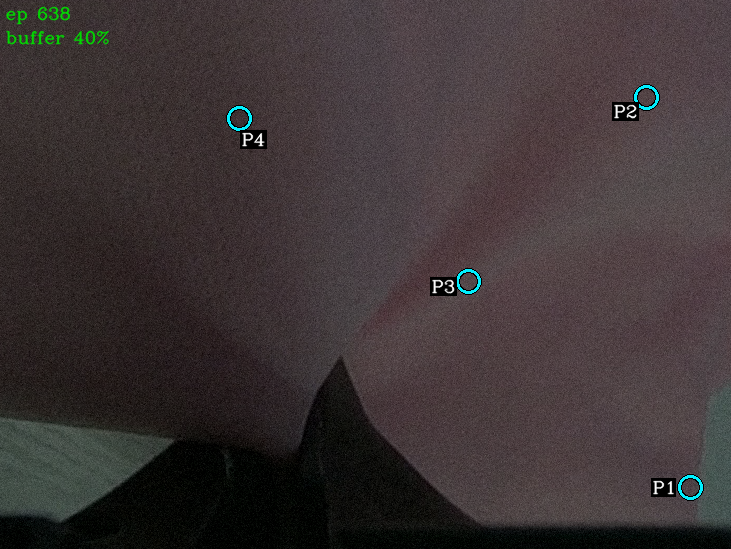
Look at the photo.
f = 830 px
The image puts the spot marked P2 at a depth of 18 cm.
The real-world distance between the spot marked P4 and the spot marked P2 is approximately 10 cm.
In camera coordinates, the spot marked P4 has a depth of 11 cm.
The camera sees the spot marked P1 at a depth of 23 cm.
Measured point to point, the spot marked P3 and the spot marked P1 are 10 cm apart.
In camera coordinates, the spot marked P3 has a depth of 17 cm.
